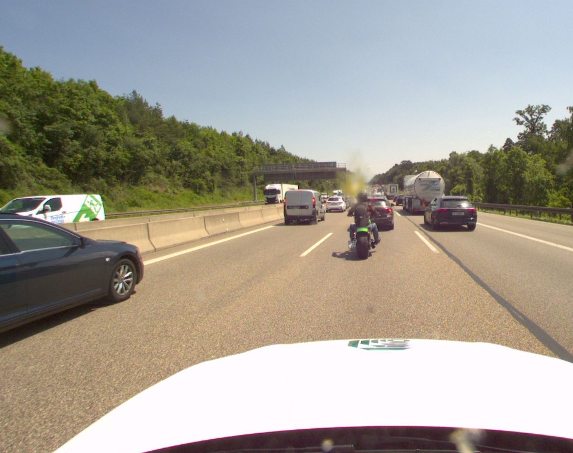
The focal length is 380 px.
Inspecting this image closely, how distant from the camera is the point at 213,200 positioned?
255 feet

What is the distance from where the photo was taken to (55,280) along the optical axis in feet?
17.5

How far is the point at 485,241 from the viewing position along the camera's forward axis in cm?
1105

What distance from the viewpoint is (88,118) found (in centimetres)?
5584

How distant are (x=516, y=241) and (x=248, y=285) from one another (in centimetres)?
868

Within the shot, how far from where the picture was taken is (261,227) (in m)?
19.5

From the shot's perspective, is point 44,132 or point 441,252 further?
point 44,132

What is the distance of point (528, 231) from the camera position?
1347 centimetres

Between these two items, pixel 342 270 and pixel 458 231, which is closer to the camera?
pixel 342 270

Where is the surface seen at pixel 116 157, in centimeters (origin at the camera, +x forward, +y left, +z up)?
(5519, 2103, 899)

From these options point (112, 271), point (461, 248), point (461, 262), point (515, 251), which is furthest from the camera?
point (461, 248)

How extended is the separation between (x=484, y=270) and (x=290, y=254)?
16.6ft

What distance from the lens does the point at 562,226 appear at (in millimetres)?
14915

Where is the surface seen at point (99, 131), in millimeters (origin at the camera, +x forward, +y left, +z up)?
(56869, 23872, 12764)

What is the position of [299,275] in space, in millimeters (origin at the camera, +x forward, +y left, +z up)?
(7566, -310, -930)

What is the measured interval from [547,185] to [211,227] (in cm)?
3923

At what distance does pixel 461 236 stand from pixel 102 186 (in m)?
51.0

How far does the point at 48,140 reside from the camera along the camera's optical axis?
49.6 metres

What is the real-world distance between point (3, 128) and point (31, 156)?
215 inches

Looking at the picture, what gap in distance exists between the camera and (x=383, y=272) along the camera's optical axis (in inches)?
289

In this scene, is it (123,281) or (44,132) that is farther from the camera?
(44,132)

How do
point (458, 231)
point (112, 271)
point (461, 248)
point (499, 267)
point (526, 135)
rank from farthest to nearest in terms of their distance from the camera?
point (526, 135) → point (458, 231) → point (461, 248) → point (499, 267) → point (112, 271)

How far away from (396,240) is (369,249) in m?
3.43
